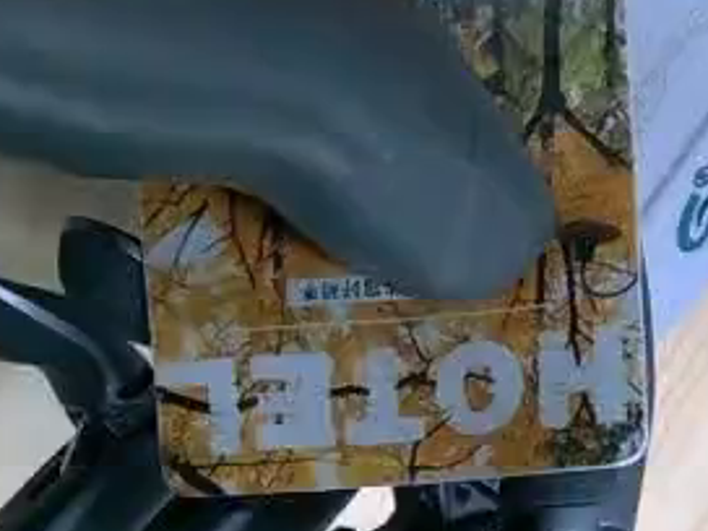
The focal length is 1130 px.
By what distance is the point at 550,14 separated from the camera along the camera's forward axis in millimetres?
119

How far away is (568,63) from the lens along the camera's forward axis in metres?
0.120

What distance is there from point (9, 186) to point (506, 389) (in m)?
0.091

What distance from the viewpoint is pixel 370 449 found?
0.409 feet

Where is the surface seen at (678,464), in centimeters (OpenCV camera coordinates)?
(6.2, 3.8, 20.8)

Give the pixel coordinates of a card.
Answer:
[396, 316]

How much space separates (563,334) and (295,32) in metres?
0.049

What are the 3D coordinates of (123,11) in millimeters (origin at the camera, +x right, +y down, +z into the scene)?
(-15, -17, 84)

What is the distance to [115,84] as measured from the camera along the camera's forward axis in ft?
0.279

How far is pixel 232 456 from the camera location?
0.410 feet

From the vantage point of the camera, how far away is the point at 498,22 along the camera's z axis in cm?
11.9

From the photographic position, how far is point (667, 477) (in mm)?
208

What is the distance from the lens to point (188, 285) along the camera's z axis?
12.2 cm
